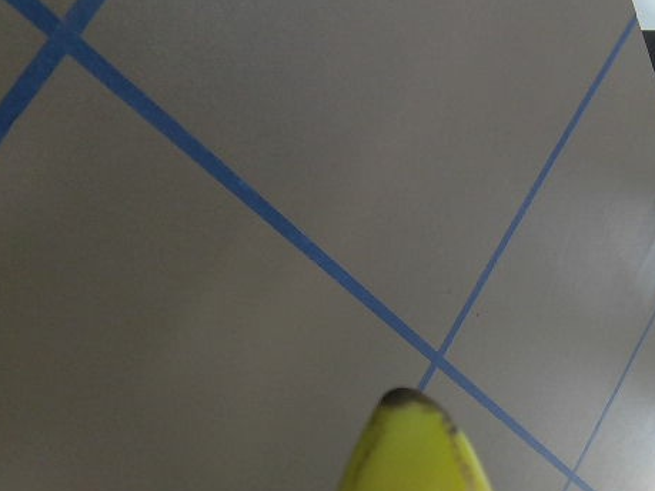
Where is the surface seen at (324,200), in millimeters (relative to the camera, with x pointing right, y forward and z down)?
(-2, 449, -30)

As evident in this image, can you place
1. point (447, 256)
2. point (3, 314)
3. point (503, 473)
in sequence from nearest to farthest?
1. point (3, 314)
2. point (447, 256)
3. point (503, 473)

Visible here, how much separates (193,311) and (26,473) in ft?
0.408

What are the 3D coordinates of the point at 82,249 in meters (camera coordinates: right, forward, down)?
(-0.127, 0.348, 0.002)

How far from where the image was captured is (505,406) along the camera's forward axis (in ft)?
2.238

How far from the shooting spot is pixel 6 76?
30.7 centimetres

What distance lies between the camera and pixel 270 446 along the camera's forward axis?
0.470m

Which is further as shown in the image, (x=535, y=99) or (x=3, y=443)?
(x=535, y=99)

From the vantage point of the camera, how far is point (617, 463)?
3.089 ft

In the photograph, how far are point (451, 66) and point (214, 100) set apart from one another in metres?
0.204

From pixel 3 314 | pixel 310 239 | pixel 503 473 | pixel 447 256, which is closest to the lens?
pixel 3 314

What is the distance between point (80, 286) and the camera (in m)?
0.352

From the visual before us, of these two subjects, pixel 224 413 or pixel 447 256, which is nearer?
pixel 224 413

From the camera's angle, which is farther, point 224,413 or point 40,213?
point 224,413

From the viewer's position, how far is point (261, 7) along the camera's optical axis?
0.384 meters

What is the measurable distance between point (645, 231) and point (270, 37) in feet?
1.973

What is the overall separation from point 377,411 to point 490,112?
42.4 cm

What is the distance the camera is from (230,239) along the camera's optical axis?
0.407 m

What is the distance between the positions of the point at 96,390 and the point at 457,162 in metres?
0.320

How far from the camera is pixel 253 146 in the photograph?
0.402 m

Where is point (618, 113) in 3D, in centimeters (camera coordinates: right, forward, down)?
(30.1, 68.4, -13.6)

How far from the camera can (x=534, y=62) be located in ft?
1.859

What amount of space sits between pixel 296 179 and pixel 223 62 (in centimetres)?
8.8
